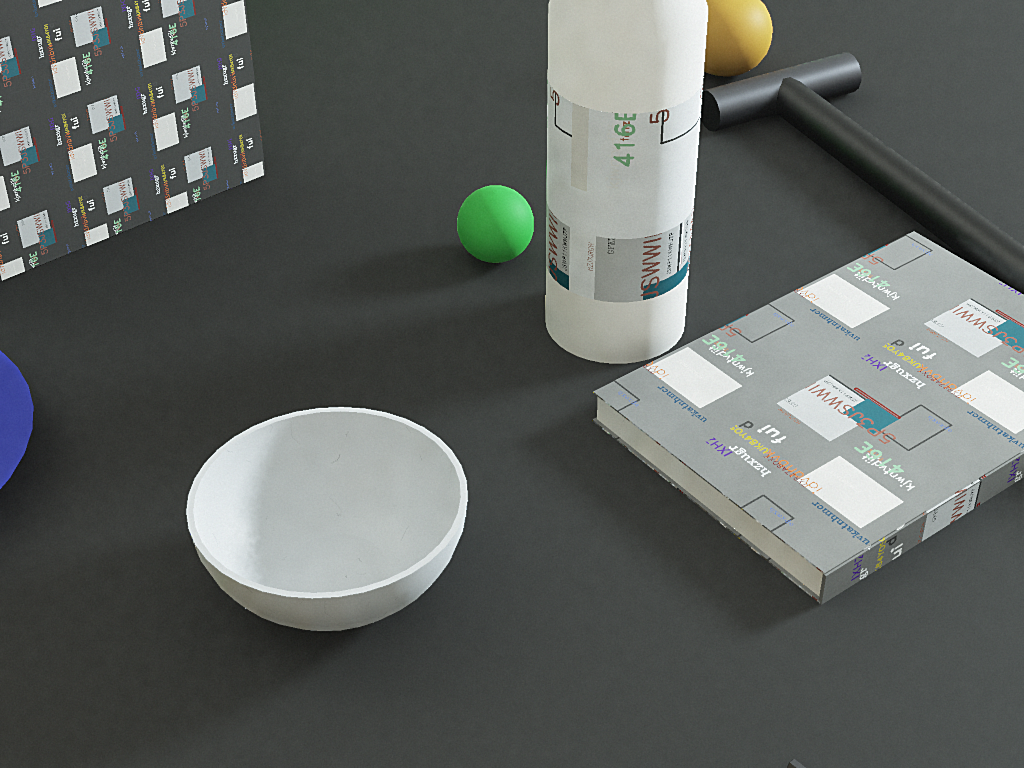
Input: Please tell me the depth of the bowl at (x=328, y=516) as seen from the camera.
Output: About 77.3 centimeters
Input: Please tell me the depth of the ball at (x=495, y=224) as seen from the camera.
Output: About 91.5 centimeters
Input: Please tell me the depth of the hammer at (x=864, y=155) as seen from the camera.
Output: About 99.5 centimeters
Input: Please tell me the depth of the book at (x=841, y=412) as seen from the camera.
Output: About 81.0 centimeters
